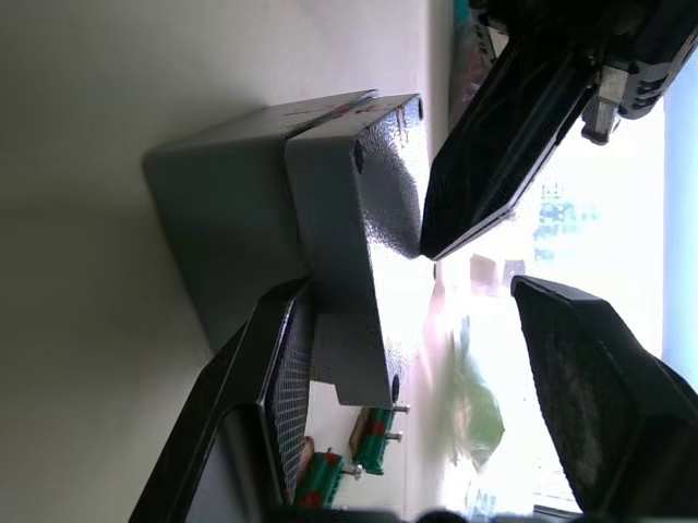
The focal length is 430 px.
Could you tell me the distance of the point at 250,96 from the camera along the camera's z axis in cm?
14.1

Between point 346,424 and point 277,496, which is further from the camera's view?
point 346,424

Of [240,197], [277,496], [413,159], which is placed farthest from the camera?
[413,159]

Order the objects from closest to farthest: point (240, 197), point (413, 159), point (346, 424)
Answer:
point (240, 197) < point (413, 159) < point (346, 424)

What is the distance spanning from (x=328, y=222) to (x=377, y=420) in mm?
198

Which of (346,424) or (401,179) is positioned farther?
(346,424)

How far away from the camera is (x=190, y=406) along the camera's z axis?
62 millimetres

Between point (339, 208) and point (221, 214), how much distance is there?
0.030 m

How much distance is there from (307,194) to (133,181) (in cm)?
4.4

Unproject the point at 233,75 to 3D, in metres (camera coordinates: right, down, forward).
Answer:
(-0.036, -0.057, 0.133)

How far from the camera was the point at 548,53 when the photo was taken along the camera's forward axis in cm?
11.2

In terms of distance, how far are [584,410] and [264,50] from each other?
144mm

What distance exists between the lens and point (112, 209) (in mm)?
95

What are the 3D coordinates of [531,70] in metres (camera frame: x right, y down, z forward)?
(0.049, -0.051, 0.114)

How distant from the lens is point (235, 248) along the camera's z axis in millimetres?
101

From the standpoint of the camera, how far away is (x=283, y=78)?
0.160 m

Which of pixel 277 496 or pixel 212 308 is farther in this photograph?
pixel 212 308

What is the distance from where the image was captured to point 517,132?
115 millimetres

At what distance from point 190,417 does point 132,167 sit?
65 mm

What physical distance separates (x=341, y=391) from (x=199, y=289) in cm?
4.7

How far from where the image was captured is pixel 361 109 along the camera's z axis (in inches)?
4.70

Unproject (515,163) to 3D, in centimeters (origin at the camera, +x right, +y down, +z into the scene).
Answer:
(4.5, -2.6, 11.6)

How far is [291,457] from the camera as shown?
2.82 inches
